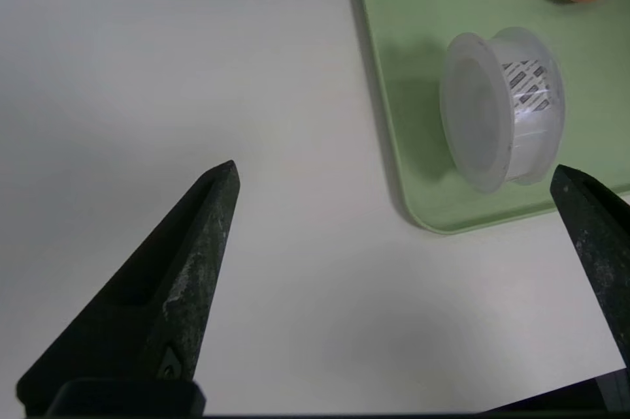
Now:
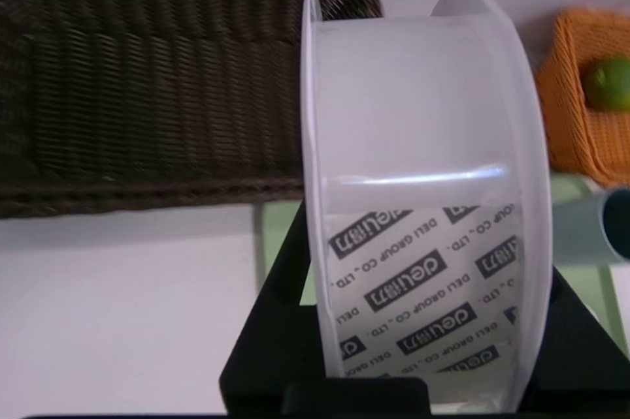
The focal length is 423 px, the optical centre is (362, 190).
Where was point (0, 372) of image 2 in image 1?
[123, 100]
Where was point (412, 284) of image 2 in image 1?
moved
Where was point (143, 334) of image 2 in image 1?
[247, 67]
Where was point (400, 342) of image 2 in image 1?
moved
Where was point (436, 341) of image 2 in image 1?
moved
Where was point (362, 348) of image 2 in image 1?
moved
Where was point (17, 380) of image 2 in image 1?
[140, 108]
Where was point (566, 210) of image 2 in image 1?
out of view
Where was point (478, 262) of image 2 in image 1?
moved
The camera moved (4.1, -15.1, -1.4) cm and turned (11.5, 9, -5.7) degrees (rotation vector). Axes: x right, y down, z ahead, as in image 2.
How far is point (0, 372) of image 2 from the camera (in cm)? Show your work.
Same point in image 1: (123, 100)
Lens distortion: small
Corrected for the turn = (123, 100) rotated by (-11.5, -9, 5.7) degrees = (42, 153)
Disparity in y = 153 - 372 = -219 px
Pixels from centre = 153 - 190 = -37 px
Depth = (focal length × move down - pixels from centre × move ahead) / disparity = (423 × (-15.1) - (-37) × (-1.4)) / (-219) = (-6387.3 - 51.8) / (-219) = -6439.1 / (-219) = 29.4 cm
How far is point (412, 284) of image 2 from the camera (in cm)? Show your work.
Same point in image 1: it moved, so can't triangulate
Estimated depth ≈ 7.4 cm
